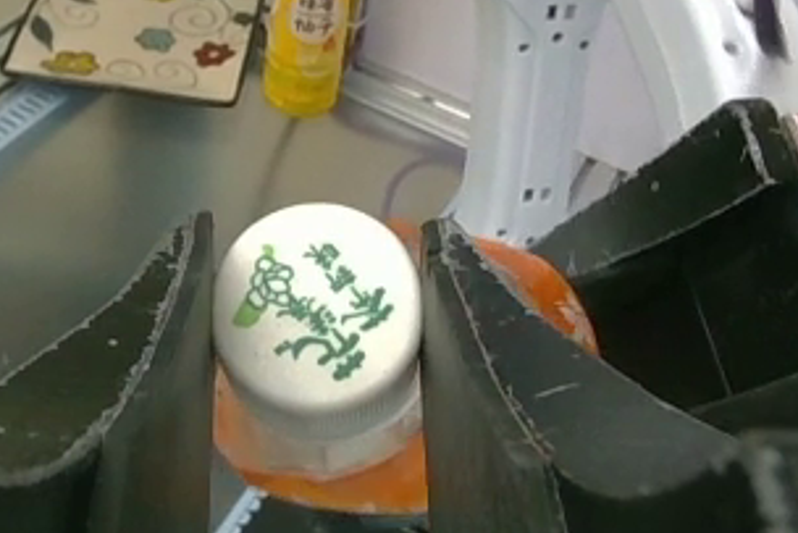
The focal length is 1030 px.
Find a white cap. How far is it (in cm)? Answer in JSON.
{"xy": [318, 290], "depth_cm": 13.1}
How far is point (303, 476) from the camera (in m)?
0.143
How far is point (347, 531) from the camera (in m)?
0.621
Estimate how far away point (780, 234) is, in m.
0.220
